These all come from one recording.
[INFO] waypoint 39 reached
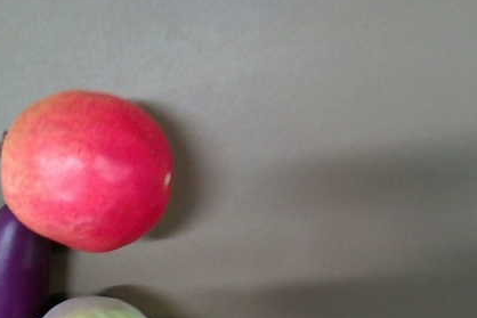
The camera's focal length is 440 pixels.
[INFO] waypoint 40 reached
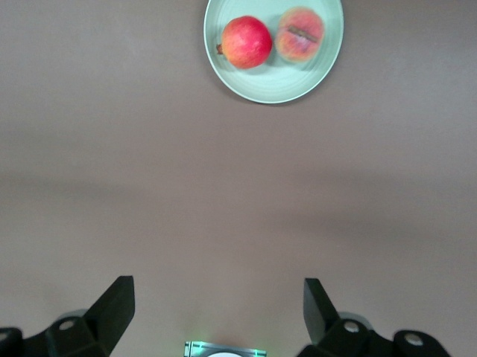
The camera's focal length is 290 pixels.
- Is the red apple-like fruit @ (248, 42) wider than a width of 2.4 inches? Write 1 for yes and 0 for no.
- 1
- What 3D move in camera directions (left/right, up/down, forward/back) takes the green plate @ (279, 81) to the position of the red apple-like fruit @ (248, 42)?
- 2.2 inches left, 1.5 inches up and 2.6 inches back
